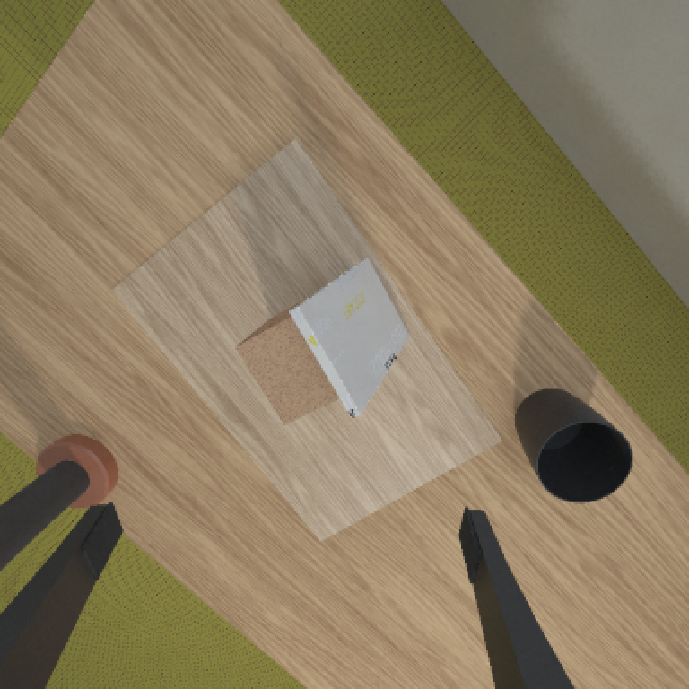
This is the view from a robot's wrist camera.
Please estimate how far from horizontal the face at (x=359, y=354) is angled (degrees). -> 72°
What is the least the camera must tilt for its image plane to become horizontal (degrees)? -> 17°
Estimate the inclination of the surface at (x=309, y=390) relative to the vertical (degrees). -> 90°
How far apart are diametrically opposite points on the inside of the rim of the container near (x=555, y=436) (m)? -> 0.079 m
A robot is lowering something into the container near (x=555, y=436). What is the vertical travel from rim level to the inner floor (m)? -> 0.086 m
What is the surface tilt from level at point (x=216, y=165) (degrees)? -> 0°
